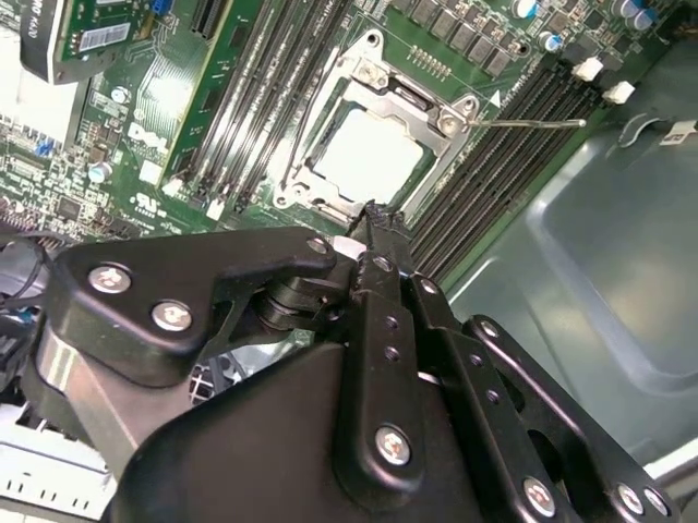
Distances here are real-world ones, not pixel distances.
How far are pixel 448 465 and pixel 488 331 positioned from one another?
5.1 centimetres

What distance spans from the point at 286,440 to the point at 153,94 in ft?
0.654

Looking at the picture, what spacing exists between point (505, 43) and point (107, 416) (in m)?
0.209

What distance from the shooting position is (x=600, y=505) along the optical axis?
0.077 metres

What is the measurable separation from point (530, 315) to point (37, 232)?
0.901ft

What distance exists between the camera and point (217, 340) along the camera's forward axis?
0.094 meters

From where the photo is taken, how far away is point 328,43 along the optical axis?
0.195 meters

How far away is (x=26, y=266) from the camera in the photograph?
10.67 inches

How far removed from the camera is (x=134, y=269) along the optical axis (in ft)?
0.242

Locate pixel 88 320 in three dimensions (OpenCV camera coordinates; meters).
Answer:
(-0.038, 0.009, 0.064)

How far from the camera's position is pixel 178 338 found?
66mm

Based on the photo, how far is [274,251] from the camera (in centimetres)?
10.1

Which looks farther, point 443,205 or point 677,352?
point 443,205

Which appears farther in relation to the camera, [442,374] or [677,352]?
[677,352]

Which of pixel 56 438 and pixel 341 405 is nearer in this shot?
pixel 341 405

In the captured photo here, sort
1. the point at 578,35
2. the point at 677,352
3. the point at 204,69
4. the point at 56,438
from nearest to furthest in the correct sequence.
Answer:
the point at 677,352 → the point at 204,69 → the point at 578,35 → the point at 56,438

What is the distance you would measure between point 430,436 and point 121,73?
0.698ft

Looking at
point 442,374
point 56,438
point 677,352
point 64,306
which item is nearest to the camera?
point 64,306

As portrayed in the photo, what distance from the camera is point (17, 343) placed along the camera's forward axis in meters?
0.225

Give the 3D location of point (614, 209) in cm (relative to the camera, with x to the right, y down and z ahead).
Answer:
(11.9, -2.2, 19.1)

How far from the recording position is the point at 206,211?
0.227 m

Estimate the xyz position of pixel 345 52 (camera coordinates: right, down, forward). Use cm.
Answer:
(-0.1, -9.5, 19.7)
